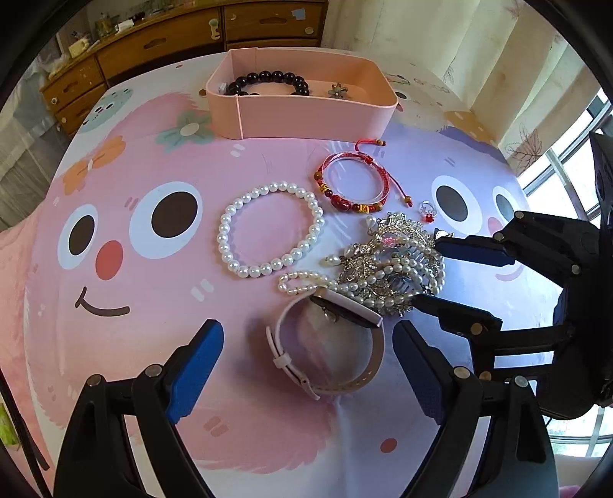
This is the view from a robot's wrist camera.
Q1. the depth at pixel (365, 437)? Round it.
A1. Roughly 0.12 metres.

Q2. Pixel (404, 292) and pixel (163, 118): which is further from the camera?
A2. That's pixel (163, 118).

Q3. How far does the camera sit from pixel (413, 248)? Round it.
A3. 0.15 metres from the camera.

Q4. farther from camera: pixel (461, 241) or pixel (440, 357)?
A4. Pixel (461, 241) is deeper.

